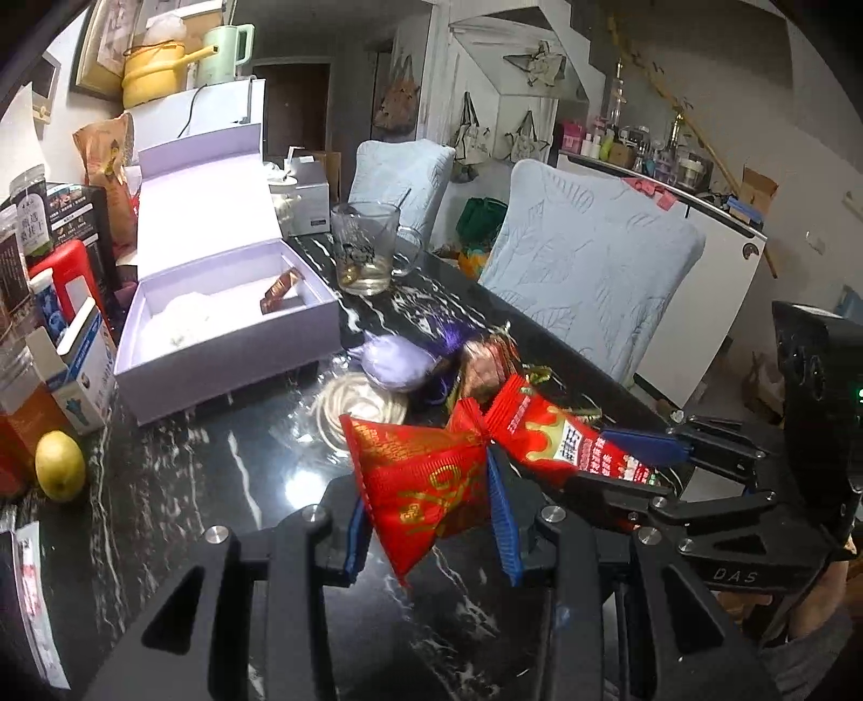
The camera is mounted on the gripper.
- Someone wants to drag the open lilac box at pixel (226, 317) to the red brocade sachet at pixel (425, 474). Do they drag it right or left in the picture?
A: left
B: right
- B
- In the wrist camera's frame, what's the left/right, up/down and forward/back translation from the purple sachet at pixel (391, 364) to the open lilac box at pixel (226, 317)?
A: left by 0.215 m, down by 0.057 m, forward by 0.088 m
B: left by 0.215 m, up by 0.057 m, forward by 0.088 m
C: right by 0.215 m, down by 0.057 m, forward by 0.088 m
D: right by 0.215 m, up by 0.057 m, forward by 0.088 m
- B
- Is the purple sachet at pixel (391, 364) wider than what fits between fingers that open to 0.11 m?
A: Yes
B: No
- B
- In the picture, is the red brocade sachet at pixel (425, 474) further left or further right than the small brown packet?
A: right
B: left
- A
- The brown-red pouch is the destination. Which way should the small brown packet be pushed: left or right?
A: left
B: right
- B
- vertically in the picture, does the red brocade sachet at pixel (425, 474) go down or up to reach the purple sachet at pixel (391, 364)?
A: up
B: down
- A
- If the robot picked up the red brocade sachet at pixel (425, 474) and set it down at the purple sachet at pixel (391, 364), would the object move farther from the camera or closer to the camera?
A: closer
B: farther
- B
